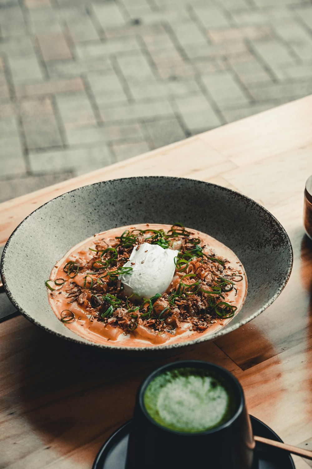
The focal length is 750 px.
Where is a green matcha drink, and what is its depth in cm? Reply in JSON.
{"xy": [189, 399], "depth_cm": 49.4}
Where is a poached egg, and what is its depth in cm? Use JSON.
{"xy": [148, 270], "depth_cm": 68.1}
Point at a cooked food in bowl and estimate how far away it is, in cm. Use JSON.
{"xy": [147, 286], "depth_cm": 67.5}
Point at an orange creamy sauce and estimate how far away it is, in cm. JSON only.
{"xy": [140, 330], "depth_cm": 63.4}
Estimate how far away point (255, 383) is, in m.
0.619
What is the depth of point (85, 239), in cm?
75.8
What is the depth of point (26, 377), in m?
0.631
